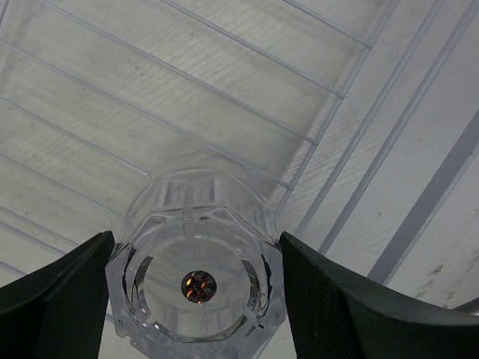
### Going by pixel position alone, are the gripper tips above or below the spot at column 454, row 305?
above

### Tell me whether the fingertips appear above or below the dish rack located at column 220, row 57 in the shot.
below

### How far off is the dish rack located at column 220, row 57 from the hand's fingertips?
4.7 in

